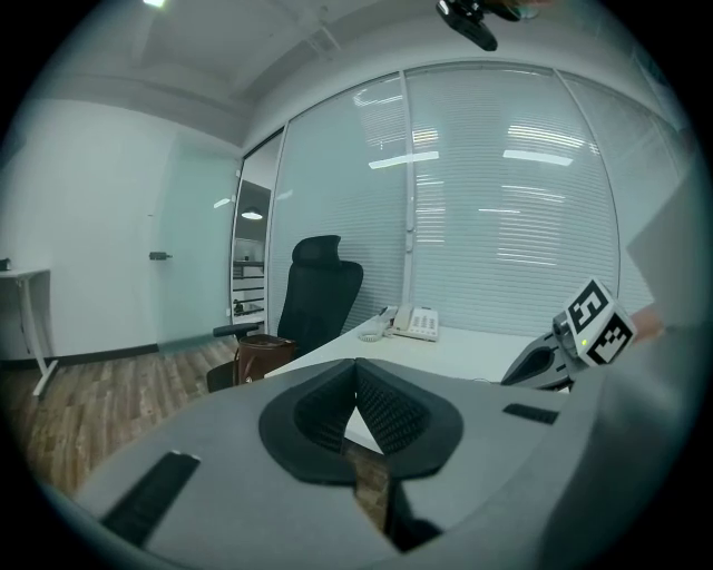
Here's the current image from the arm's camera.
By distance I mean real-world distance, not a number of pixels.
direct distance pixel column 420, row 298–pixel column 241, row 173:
100 in.
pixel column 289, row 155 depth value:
47 in.
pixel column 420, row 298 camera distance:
30 in.
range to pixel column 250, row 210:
77 in.
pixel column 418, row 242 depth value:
30 in.
